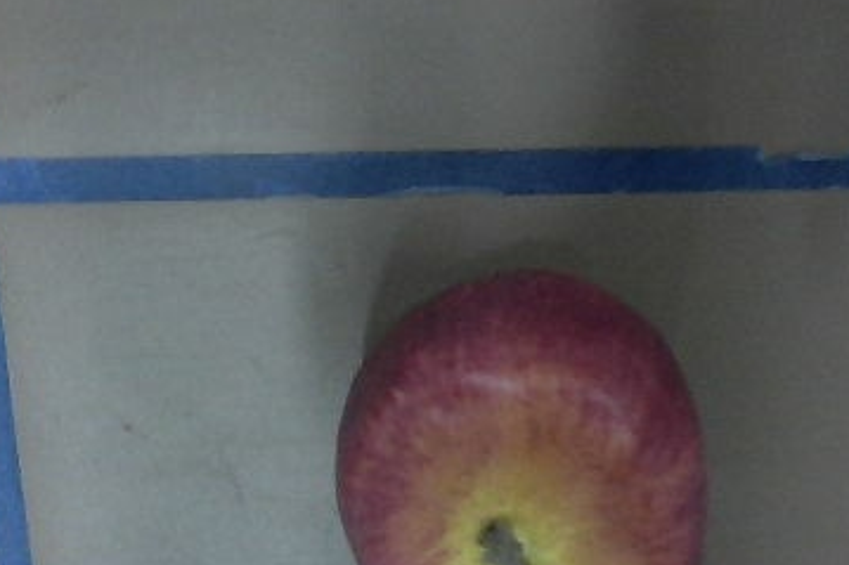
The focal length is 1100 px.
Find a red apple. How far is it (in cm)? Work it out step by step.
Location: (523, 473)
Endpoints: (336, 476), (703, 476)
Apparent span = 703 - 336 = 367 px
Physical span ≈ 6.8 cm
Distance = focal length · physical span / apparent span = 1100 · 6.8 / 367 = 20.4 cm
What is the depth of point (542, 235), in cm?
24.3
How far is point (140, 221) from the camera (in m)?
0.241
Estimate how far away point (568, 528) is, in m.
0.196
